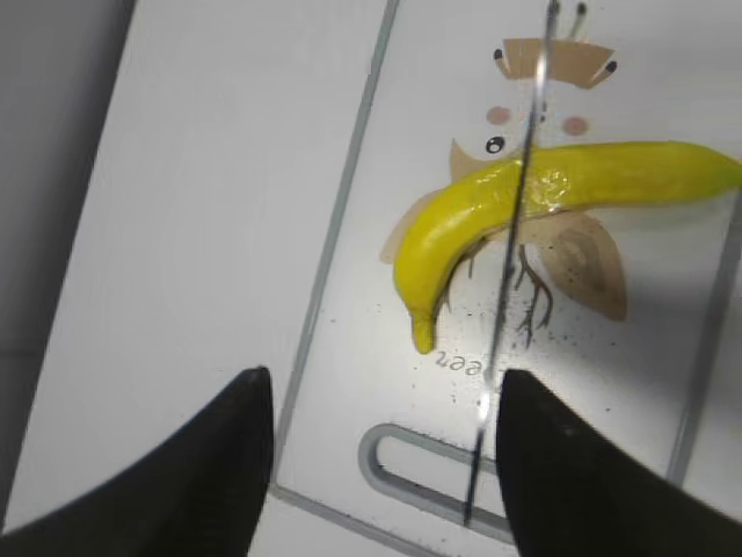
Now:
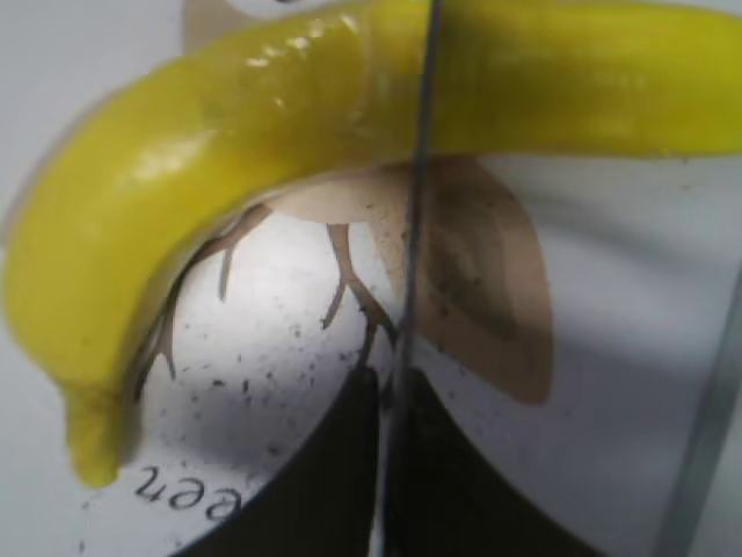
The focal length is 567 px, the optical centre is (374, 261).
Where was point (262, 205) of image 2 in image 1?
[485, 238]
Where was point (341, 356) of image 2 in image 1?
[524, 302]
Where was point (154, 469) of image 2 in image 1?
[443, 352]
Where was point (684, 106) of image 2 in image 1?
[661, 182]
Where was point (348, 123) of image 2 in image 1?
[521, 200]
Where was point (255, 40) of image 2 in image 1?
[485, 171]
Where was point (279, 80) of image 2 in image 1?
[495, 187]
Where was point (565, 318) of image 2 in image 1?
[631, 281]
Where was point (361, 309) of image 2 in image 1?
[532, 281]
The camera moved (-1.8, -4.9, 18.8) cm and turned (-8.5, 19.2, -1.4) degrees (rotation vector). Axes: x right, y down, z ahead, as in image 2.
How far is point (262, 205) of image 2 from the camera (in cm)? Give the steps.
Match in image 1: (485, 238)
Lens distortion: small
Without the rotation = (485, 238) rotated by (8.5, -19.2, 1.4) degrees = (295, 153)
Parallax in y = 153 - 205 = -52 px
Pixels from centre = 153 - 261 = -108 px
Depth = (focal length × move down - pixels from centre × move ahead) / parallax = (567 × (-4.9) - (-108) × 18.8) / (-52) = (-2778.3 - (-2030.4)) / (-52) = -747.9 / (-52) = 14.4 cm
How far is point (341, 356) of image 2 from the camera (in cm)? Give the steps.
Match in image 1: (524, 302)
Lens distortion: small
Without the rotation = (524, 302) rotated by (8.5, -19.2, 1.4) degrees = (330, 218)
Parallax in y = 218 - 356 = -138 px
Pixels from centre = 218 - 261 = -43 px
Depth = (focal length × move down - pixels from centre × move ahead) / parallax = (567 × (-4.9) - (-43) × 18.8) / (-138) = (-2778.3 - (-808.4)) / (-138) = -1969.9 / (-138) = 14.3 cm
